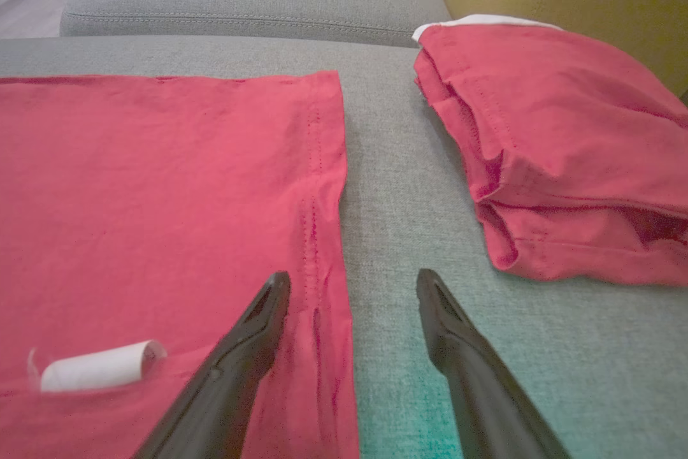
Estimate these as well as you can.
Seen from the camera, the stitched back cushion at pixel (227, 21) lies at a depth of 373 millimeters.
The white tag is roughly 11 millimeters across.
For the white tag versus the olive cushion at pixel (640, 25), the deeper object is the olive cushion.
